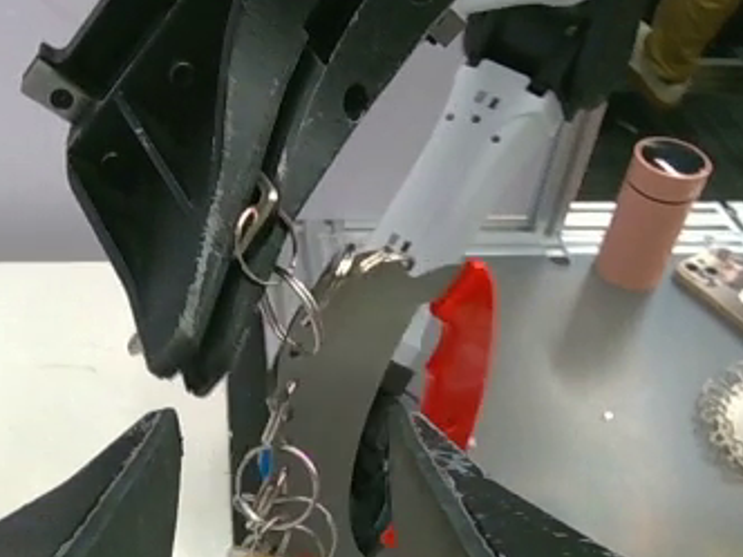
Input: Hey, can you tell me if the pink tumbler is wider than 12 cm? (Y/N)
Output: N
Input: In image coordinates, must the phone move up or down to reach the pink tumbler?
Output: Up
